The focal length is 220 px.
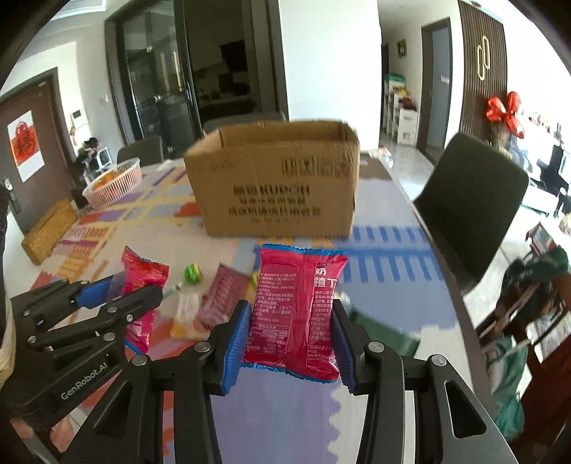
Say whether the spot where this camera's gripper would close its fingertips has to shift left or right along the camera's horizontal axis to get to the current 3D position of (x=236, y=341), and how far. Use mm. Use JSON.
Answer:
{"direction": "left", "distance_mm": 22}

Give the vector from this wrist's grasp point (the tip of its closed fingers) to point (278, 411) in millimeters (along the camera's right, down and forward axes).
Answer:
(-11, 120, 35)

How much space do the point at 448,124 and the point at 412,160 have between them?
782mm

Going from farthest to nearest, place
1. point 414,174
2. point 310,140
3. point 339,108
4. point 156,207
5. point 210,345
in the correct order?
point 414,174 → point 339,108 → point 156,207 → point 310,140 → point 210,345

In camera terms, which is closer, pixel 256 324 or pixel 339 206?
pixel 256 324

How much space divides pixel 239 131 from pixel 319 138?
0.147 meters

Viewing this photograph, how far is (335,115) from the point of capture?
1.216 meters

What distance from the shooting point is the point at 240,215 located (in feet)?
1.043

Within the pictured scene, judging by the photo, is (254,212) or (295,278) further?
(254,212)

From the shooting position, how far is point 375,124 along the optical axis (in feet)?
3.985

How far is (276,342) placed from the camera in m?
0.099

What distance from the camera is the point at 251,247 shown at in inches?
13.14

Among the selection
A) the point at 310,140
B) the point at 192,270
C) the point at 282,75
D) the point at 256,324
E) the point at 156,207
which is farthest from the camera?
the point at 282,75

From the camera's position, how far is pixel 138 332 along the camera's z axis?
0.436 feet

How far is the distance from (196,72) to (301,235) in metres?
4.074

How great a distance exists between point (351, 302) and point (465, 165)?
0.650 meters

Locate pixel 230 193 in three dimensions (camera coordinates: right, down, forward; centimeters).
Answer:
(-8.1, -7.2, 29.1)

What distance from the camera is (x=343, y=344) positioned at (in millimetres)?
79

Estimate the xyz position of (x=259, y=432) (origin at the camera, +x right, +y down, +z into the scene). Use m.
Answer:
(-0.027, 0.173, 0.148)

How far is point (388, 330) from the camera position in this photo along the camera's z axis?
206 millimetres

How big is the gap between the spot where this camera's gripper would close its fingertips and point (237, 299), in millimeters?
137

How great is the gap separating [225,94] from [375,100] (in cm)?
300.3

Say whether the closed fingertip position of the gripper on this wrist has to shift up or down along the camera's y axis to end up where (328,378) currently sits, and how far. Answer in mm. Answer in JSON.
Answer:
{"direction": "down", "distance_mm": 28}

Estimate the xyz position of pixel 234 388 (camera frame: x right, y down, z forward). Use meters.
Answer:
(-0.054, 0.144, 0.183)

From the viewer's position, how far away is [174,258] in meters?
0.329

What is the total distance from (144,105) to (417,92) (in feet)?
11.832

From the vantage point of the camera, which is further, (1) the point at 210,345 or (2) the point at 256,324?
(2) the point at 256,324
